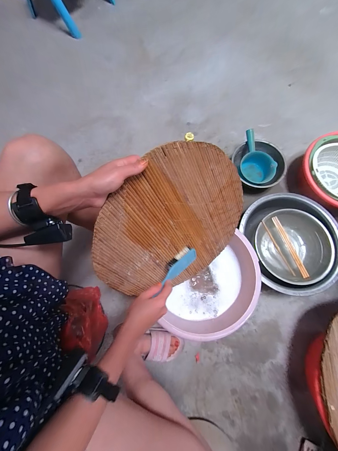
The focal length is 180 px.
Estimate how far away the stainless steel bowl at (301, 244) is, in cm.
67.2
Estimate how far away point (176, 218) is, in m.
0.449
